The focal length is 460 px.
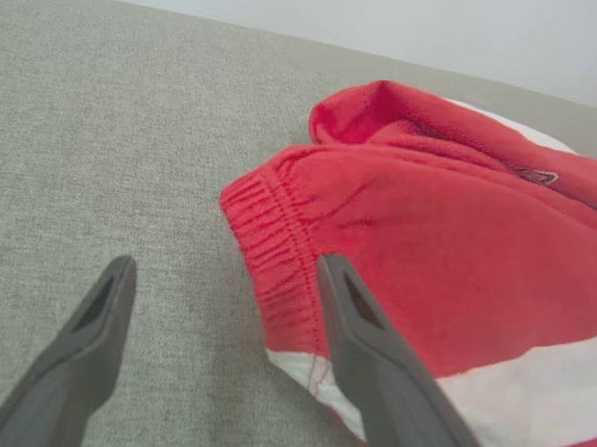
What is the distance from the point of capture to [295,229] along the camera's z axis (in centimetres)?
13.9

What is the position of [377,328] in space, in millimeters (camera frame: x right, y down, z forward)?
(15, 20, 86)

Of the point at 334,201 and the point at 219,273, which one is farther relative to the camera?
the point at 219,273

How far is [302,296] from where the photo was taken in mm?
136

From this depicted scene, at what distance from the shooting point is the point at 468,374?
17.8 centimetres

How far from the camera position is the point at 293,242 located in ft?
0.453

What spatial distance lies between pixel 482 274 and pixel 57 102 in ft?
0.674

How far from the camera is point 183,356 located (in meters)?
0.148

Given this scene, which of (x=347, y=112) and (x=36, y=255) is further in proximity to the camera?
(x=347, y=112)

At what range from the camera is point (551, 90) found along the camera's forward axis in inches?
28.29

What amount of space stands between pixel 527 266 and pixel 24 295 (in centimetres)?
18.3

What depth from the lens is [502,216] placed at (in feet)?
0.571

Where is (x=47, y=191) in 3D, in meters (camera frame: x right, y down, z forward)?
(-0.102, -0.013, 0.172)

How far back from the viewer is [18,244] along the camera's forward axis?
0.152 meters

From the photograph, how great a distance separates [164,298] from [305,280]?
0.056 metres

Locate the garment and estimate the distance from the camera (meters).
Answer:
[512,293], 0.182 meters

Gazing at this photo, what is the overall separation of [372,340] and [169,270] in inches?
4.12

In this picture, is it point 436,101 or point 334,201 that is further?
point 436,101
